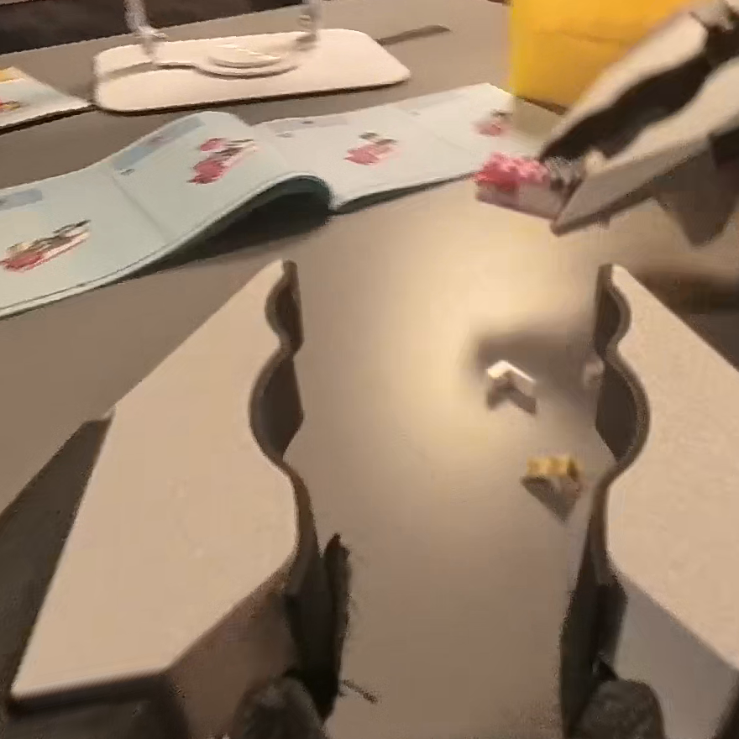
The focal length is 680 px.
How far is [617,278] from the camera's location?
0.392 feet

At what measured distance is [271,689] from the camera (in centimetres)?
7.1

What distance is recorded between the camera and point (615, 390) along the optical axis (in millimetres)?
101

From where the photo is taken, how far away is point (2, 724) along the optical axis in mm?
65

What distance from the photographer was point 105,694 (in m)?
0.066

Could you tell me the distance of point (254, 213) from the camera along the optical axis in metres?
0.365

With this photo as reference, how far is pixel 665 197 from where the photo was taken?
0.247m

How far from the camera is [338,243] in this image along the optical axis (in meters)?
0.336

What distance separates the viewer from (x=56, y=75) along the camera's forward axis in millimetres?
548
